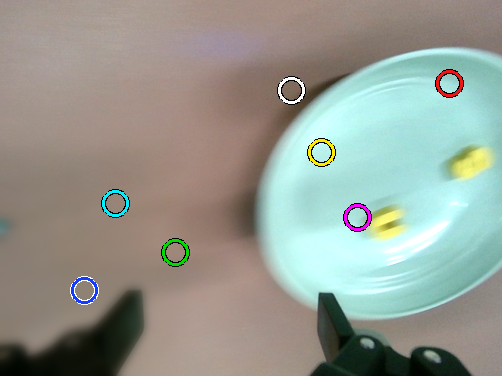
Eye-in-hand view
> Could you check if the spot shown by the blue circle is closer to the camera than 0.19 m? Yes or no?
no
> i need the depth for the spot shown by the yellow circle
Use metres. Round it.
Close to 0.21 m.
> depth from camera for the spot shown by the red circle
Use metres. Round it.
Approximately 0.19 m.
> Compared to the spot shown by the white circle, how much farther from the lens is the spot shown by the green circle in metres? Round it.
0.04 m more distance.
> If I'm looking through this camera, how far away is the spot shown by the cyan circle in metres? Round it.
I'd estimate 0.22 m.
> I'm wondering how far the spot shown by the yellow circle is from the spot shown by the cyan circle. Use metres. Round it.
I'd say 0.15 m.
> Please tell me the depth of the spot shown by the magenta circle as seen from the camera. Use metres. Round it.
Maybe 0.23 m.
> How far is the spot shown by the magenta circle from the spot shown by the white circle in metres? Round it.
About 0.11 m, straight-line.
